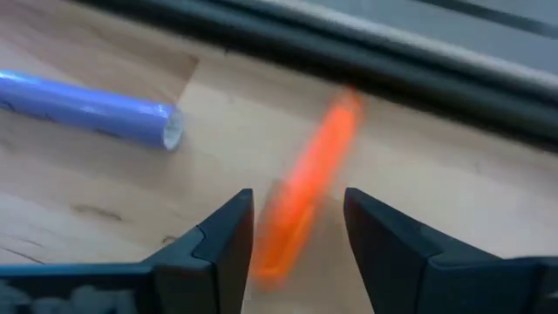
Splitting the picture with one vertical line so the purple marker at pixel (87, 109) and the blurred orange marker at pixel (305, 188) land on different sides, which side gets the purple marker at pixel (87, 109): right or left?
Left
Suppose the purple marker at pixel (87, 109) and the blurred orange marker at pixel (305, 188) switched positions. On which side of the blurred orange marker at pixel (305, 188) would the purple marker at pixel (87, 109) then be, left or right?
Right
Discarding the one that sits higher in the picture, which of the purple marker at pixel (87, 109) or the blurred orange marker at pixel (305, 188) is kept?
The blurred orange marker
